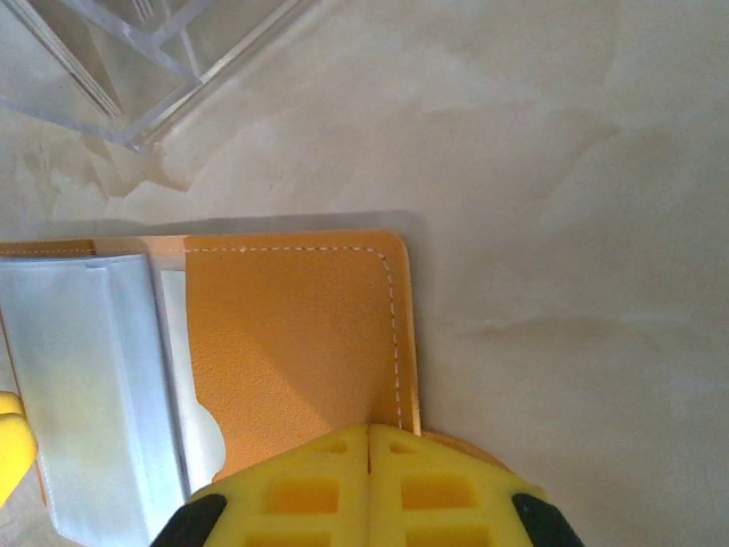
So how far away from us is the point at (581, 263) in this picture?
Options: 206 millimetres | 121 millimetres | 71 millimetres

71 millimetres

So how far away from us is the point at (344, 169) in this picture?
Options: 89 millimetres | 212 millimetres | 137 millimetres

89 millimetres

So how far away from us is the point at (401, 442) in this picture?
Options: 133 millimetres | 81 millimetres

81 millimetres

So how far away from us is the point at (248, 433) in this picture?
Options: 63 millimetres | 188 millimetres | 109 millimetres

109 millimetres

